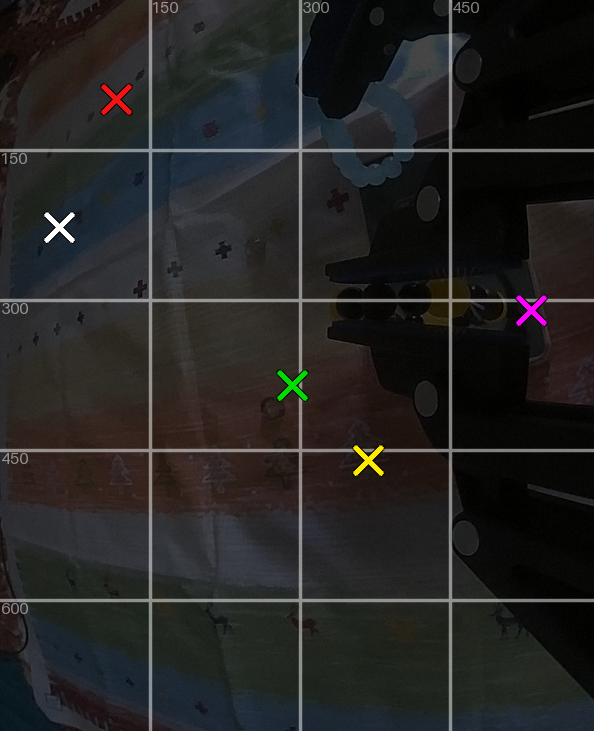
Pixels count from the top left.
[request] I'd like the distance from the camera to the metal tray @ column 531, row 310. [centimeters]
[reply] 20.4
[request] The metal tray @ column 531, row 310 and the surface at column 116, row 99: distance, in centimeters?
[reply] 59.1
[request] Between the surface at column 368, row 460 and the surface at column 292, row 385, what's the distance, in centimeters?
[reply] 8.5
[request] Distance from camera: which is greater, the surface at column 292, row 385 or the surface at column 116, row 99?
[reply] surface at column 116, row 99
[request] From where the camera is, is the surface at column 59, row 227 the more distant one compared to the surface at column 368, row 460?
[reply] Yes.
